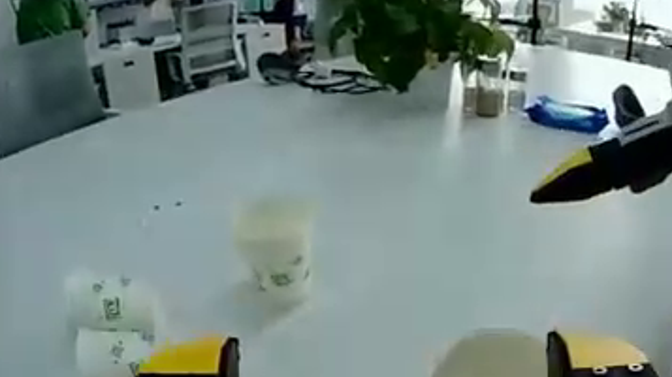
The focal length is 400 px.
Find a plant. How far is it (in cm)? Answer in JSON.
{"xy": [407, 25], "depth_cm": 72.9}
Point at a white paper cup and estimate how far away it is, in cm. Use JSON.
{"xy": [273, 229], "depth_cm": 31.7}
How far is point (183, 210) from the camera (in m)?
0.48
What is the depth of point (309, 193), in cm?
53.2
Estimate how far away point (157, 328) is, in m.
0.27
